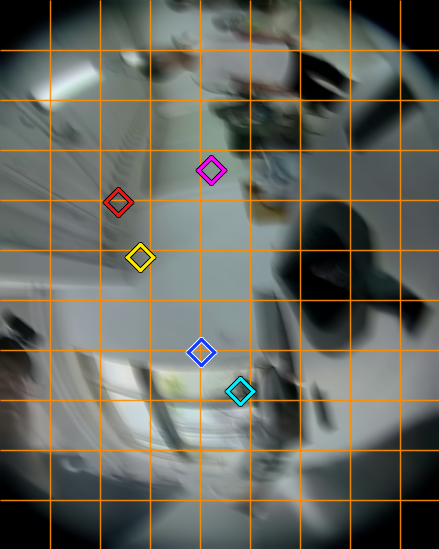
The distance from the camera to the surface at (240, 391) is 1.12 m.
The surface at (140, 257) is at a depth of 1.67 m.
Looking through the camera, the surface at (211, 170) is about 1.86 m away.
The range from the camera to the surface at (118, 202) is 1.66 m.
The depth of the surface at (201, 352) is 1.50 m.
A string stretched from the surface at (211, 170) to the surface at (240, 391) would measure 3.12 m.
